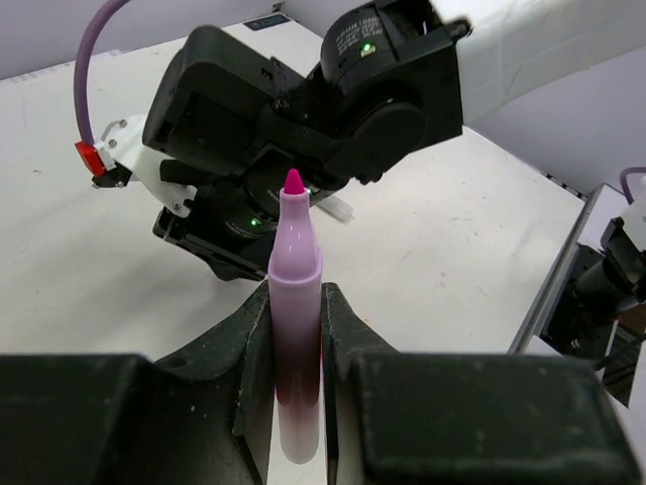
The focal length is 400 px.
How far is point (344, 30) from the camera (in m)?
0.214
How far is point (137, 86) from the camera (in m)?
0.581
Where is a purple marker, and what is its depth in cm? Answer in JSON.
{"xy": [295, 262], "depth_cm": 10.1}
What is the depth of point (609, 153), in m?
0.653
